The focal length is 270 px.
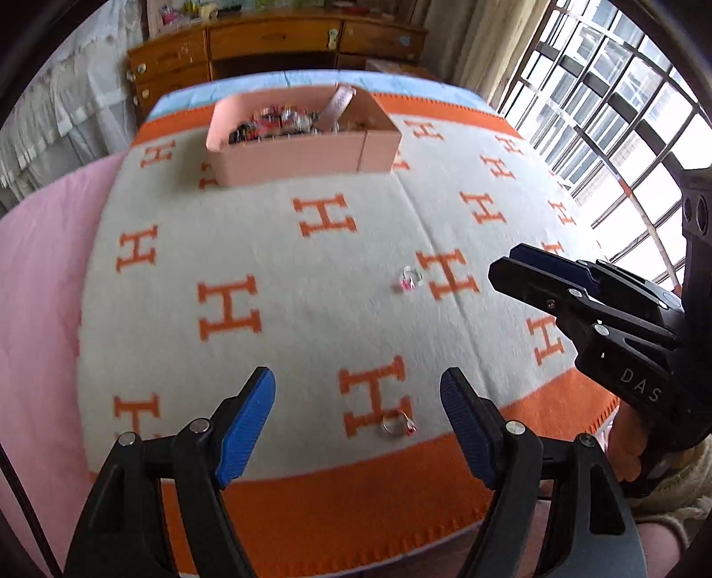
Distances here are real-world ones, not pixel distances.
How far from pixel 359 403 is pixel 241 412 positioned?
9.9cm

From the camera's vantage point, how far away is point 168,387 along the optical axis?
147mm

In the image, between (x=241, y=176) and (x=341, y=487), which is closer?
(x=341, y=487)

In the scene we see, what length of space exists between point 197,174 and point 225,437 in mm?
260

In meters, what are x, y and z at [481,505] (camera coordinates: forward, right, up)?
(0.143, 0.094, -0.150)

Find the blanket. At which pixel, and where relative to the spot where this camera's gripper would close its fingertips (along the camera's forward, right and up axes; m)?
(311, 276), offset (0.065, -0.031, 0.053)

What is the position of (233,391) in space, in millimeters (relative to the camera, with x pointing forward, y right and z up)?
(156, -77, -57)

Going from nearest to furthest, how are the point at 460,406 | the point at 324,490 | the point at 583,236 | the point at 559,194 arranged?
the point at 460,406 → the point at 324,490 → the point at 583,236 → the point at 559,194

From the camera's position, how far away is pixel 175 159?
22.9 cm

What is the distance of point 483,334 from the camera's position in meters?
0.199

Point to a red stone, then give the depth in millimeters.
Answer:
(398,422), 164 millimeters

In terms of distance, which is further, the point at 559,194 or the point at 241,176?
the point at 559,194

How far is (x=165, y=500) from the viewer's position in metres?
0.114

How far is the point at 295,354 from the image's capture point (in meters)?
0.172

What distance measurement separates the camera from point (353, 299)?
19.4 cm

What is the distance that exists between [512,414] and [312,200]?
9.60 inches

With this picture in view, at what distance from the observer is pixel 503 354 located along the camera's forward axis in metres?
0.194

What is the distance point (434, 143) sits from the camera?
0.982 feet

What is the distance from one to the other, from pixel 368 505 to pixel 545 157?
3.322 feet
